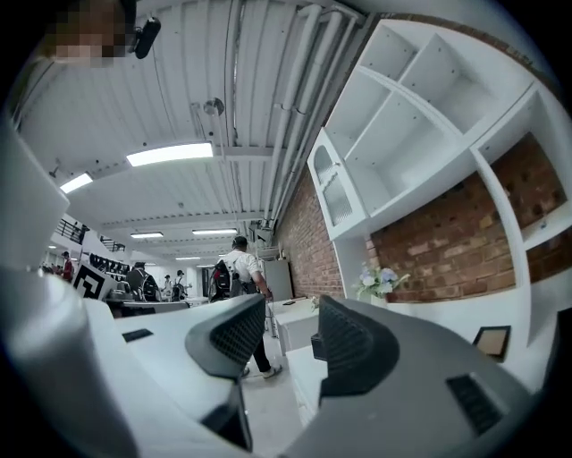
### What distance separates the box at (315, 346) from the camera? [metres]
0.41m

### What's the depth to the surface at (192, 122)? [metres]
1.17m

### Which sits in front relative to the camera, the surface at (251, 207) or the surface at (267, 241)?
The surface at (251, 207)

### Give me the range from the camera to the surface at (281, 243). [metres]
3.35m

### Next: the surface at (269, 277) or the surface at (276, 129), which is closer to the camera?
The surface at (276, 129)

### If I'm looking through this camera, how far away is the surface at (294, 325)? [metres]
0.97m

### How distant is the surface at (281, 243) from the surface at (192, 122)? [metres]
2.91m

